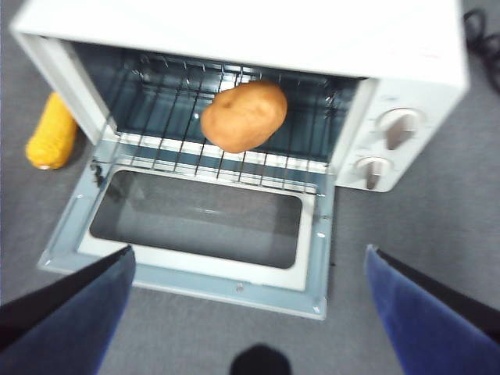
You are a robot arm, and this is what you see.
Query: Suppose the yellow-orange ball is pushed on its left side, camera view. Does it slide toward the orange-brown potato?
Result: yes
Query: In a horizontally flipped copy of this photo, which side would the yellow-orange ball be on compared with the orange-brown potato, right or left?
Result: right
